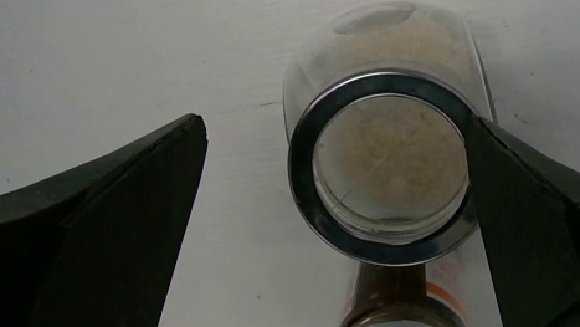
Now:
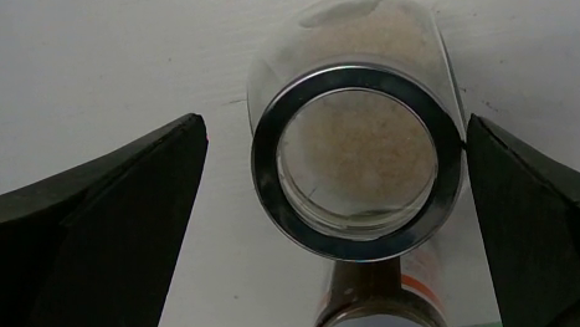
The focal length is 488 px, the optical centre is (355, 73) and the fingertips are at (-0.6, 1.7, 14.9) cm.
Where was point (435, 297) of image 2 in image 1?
[458, 306]
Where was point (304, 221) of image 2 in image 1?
[338, 224]
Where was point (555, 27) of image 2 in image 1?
out of view
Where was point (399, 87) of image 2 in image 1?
[434, 94]
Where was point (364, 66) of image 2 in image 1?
[400, 72]
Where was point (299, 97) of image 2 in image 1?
[337, 101]
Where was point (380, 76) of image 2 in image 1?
[416, 82]
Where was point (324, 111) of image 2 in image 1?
[354, 117]
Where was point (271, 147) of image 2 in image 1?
[308, 150]
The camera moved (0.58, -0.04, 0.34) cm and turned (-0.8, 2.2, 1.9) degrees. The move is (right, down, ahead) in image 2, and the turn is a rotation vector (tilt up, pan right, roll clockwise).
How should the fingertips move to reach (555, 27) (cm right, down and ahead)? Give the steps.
Match in image 1: out of view, so can't triangulate
Estimated depth ≈ 24.4 cm
Right of the camera = (x − centre x) × depth ÷ focal length = (555 − 355) × 24.4 ÷ 488 = 10.0 cm
Down from the camera = (y − centre y) × depth ÷ focal length = (27 − 73) × 24.4 ÷ 488 = -2.3 cm
Offset = (right, down, depth) − fingertips = (10.0, -2.3, 24.4) − (-0.6, 1.7, 14.9) = (10.6, -4.0, 9.5) cm
Between the fingers? no
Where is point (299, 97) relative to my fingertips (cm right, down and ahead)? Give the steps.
Match in image 1: (337, 101)
Lens distortion: small
Without the rotation = (337, 101) rotated by (0.8, -2.2, -1.9) degrees = (319, 95)
Disparity in x = 319 − 299 = 20 px
Pixels from centre = 319 − 355 = -36 px
Depth = (focal length × move right − pixels from centre × move ahead) ÷ disparity = (488 × 0.58 − (-36) × 0.34) ÷ 20 = (283.04 − (-12.24)) ÷ 20 = 295.28 ÷ 20 = 14.8 cm
Right of the camera = (x − centre x) × depth ÷ focal length = (299 − 355) × 14.8 ÷ 488 = -1.7 cm
Down from the camera = (y − centre y) × depth ÷ focal length = (97 − 73) × 14.8 ÷ 488 = 0.7 cm
Offset = (right, down, depth) − fingertips = (-1.7, 0.7, 14.8) − (-0.6, 1.7, 14.9) = (-1.1, -1.0, -0.1) cm
Between the fingers? maybe
